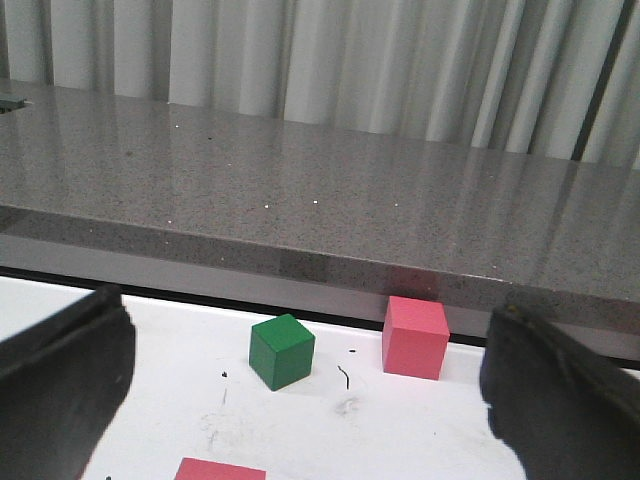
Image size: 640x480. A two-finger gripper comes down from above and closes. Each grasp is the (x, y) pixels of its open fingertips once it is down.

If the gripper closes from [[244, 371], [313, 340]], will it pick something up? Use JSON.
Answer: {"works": true}

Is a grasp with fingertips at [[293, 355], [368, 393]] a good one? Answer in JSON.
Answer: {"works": false, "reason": "finger_hits_object"}

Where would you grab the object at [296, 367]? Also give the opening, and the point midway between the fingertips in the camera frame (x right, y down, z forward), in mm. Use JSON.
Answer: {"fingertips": [[248, 337], [318, 372]], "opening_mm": 88, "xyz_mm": [-40, 142, 511]}

